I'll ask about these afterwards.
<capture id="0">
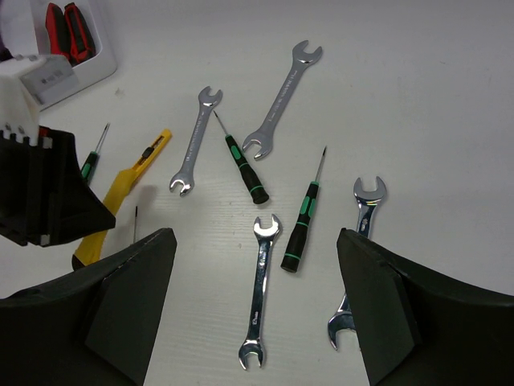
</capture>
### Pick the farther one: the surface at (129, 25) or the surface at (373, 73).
The surface at (129, 25)

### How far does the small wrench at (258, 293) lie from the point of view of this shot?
0.309 m

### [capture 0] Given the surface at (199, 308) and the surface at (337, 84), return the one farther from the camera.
The surface at (337, 84)

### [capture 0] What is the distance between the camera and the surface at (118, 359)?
0.090 m

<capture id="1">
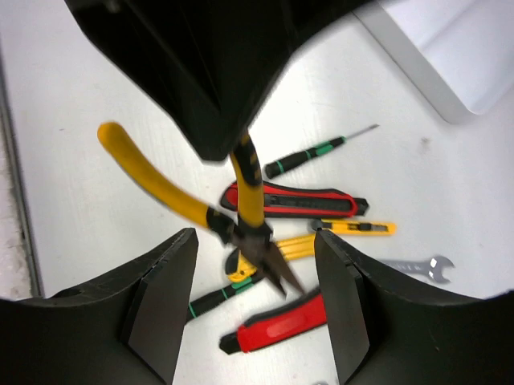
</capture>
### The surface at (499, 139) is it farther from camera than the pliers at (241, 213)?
Yep

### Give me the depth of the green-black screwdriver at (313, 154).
0.341 m

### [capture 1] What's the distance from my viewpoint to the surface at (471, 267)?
0.371 m

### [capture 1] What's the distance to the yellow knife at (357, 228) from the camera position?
0.346 m

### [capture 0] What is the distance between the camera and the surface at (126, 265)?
0.097 m

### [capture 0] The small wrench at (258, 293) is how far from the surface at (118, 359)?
0.229 m

